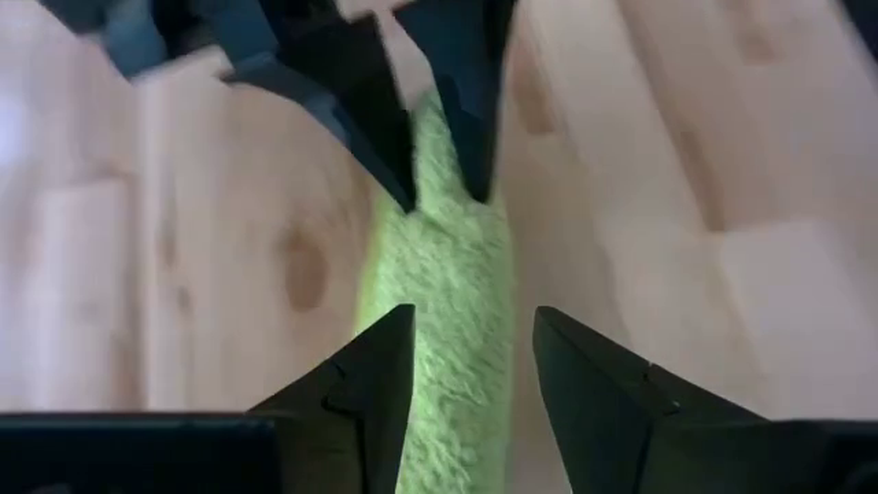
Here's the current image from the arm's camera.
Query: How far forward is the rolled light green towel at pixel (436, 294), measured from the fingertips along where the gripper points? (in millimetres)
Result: 23 mm.
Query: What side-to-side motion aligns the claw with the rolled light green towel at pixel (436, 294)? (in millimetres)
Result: About 12 mm left, I think.
